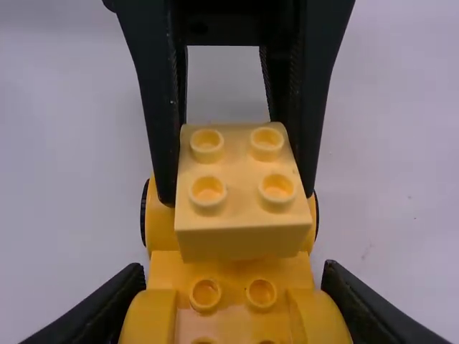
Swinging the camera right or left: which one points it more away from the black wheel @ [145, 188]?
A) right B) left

A)

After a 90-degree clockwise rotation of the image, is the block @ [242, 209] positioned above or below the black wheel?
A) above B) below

B)

